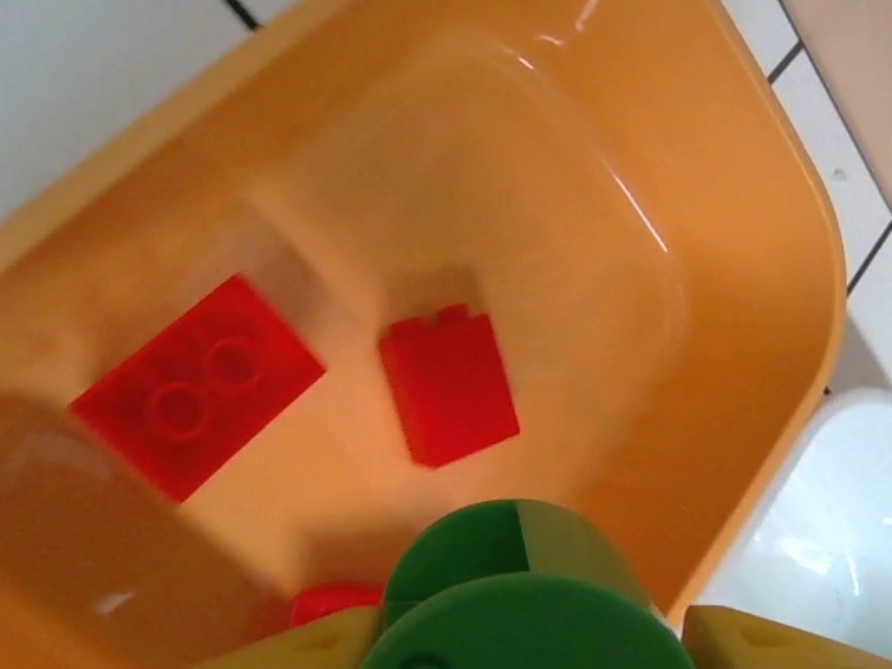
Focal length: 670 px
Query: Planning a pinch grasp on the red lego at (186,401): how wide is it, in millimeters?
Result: 31
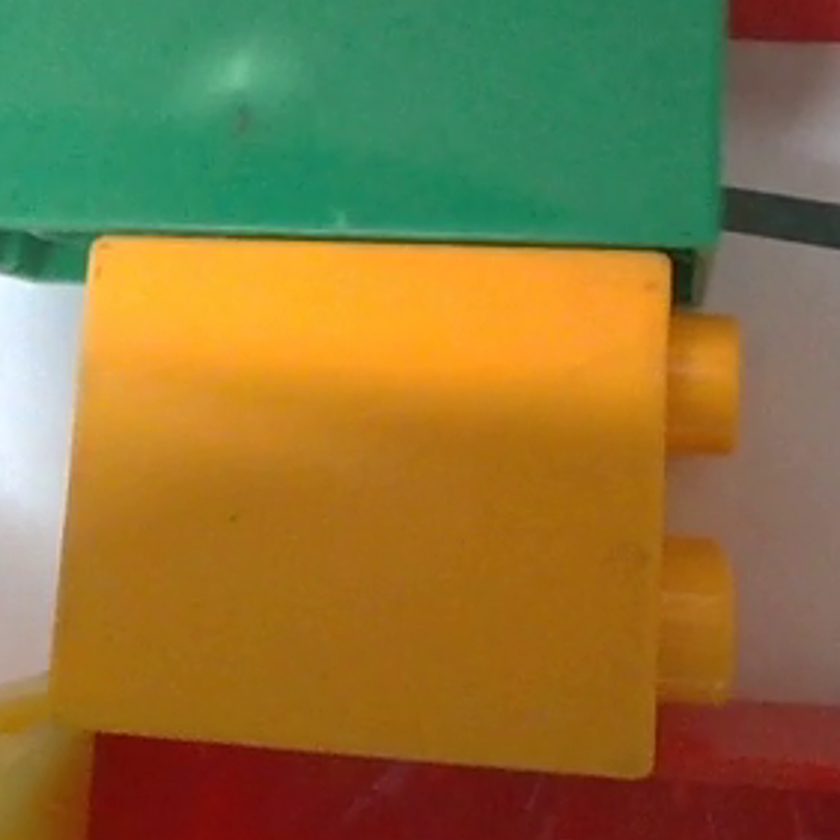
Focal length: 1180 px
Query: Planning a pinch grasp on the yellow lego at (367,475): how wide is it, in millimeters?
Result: 38
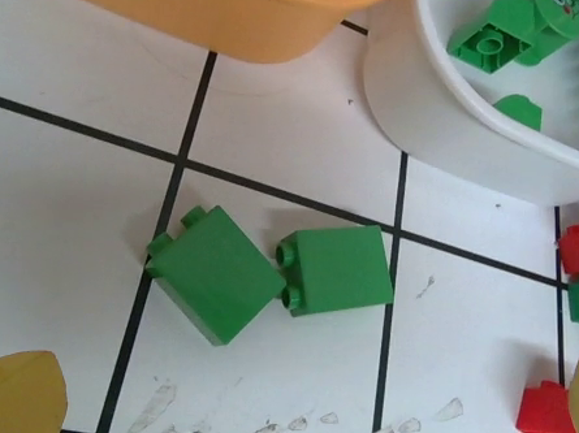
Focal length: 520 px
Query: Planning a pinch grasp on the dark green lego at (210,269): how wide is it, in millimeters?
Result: 38
